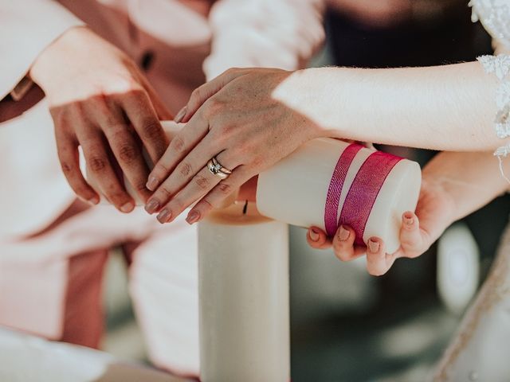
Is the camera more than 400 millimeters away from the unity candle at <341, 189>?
yes
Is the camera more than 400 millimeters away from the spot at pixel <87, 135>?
yes
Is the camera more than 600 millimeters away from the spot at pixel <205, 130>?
yes
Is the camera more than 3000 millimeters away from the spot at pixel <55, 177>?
no
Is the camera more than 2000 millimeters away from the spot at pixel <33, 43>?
no
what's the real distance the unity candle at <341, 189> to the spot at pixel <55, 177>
approx. 47.1 centimeters
